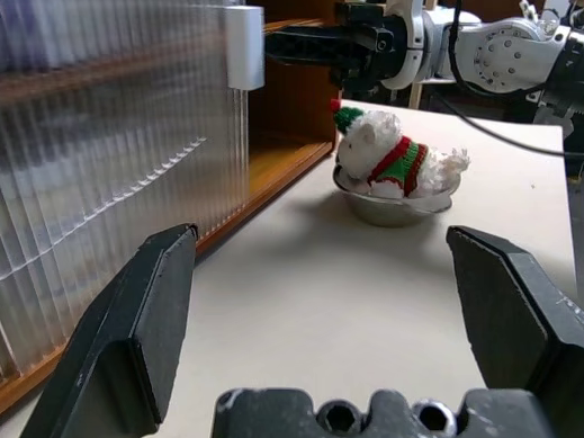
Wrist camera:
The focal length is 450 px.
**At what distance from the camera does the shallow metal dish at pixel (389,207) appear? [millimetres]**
394 millimetres

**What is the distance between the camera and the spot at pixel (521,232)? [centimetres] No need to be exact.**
41 centimetres

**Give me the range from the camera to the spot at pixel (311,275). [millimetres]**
344 millimetres

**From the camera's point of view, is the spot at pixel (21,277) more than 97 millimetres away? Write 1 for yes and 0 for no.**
1

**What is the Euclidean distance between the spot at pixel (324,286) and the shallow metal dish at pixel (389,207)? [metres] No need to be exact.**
0.11 metres

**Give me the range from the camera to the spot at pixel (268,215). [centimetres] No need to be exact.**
43 centimetres

